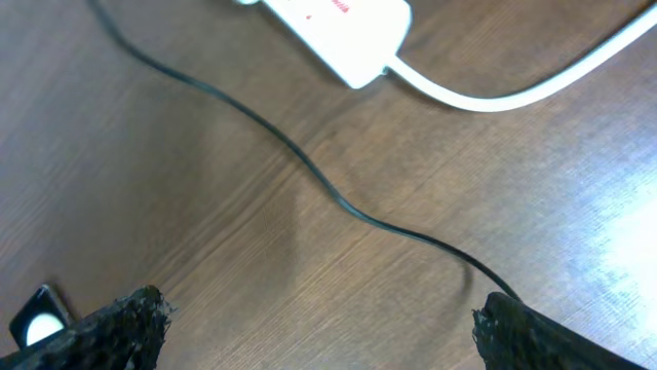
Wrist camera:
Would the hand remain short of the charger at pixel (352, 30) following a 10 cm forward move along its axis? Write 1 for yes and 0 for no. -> 1
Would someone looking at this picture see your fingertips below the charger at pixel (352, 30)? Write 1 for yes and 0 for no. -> 1
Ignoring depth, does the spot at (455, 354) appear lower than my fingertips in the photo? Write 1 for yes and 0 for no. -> 1
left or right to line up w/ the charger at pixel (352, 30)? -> right
